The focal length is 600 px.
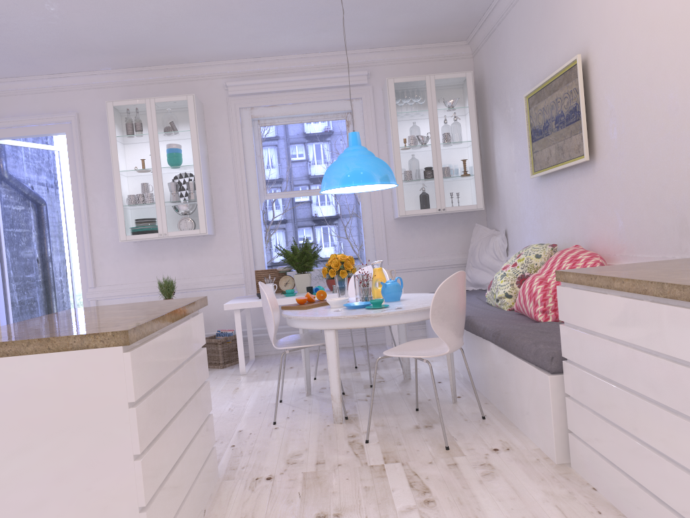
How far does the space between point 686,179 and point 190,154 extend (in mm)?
4180

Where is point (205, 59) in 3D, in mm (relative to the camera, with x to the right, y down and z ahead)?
(-1352, -1932, 5779)

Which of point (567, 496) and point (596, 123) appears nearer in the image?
point (567, 496)

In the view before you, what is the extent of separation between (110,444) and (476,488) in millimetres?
1445

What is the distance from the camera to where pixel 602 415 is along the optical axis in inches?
86.4

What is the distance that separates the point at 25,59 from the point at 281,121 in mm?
2376

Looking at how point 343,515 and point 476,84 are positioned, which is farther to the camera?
point 476,84

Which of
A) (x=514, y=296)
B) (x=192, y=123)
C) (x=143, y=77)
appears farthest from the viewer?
(x=143, y=77)

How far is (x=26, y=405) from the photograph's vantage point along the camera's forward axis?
5.71 feet

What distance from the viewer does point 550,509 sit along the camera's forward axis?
2.19m

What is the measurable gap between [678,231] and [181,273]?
452 centimetres

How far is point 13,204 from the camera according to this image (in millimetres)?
6314

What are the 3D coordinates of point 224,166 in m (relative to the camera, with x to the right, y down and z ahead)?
(-1.20, -0.93, 5.97)

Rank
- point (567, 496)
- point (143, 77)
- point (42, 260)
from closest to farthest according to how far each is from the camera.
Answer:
point (567, 496)
point (143, 77)
point (42, 260)

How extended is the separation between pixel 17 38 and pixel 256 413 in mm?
3616

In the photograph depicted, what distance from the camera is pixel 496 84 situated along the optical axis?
17.5ft

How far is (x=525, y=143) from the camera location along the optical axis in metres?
4.75

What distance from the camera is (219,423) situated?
3695 mm

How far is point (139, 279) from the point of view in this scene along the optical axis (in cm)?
597

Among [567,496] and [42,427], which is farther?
[567,496]

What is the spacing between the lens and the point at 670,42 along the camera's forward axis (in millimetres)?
2730

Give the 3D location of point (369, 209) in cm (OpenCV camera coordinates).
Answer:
(25, -50, 606)

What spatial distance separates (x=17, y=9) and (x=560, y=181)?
407 centimetres
